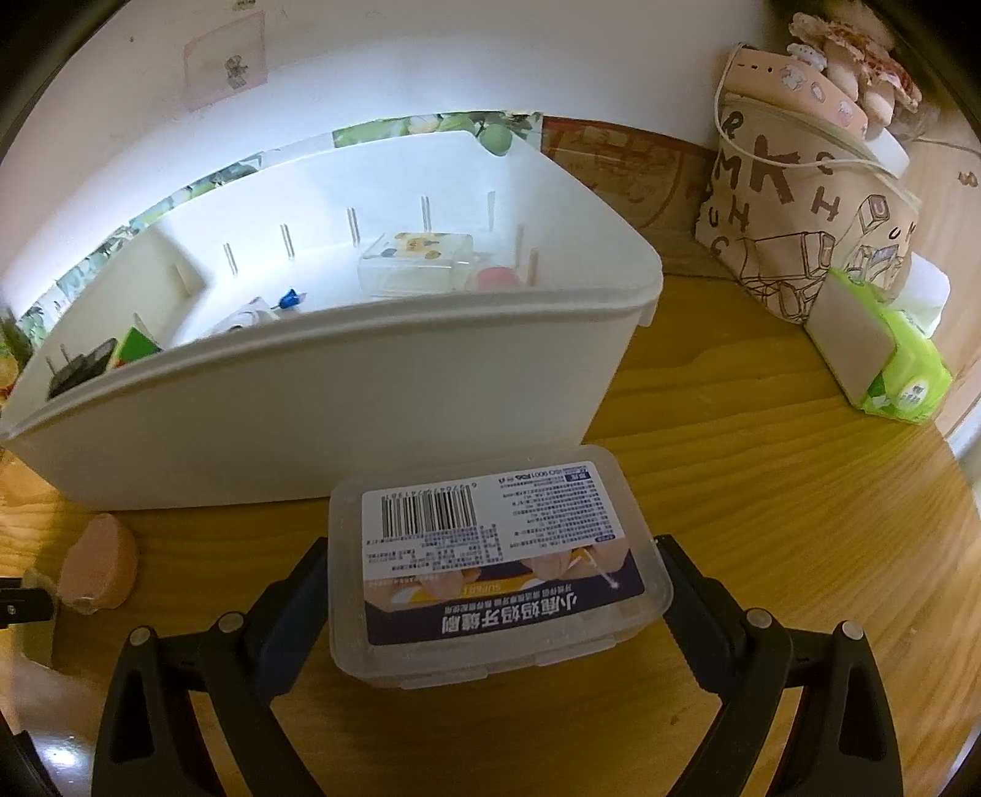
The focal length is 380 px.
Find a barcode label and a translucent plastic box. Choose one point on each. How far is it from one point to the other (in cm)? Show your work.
Barcode label: at (427, 510), depth: about 10.1 cm
Translucent plastic box: at (475, 571), depth: about 9.0 cm
Offset across the image: about 1.9 cm
Depth offset = 10.1 - 9.0 = 1.1 cm
Straight-line distance = sqrt(offset across the image^2 + depth offset^2) = sqrt(1.9^2 + 1.1^2) = 2.2 cm
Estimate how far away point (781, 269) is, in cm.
20.8
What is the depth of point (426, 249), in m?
0.203
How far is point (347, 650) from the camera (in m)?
0.076
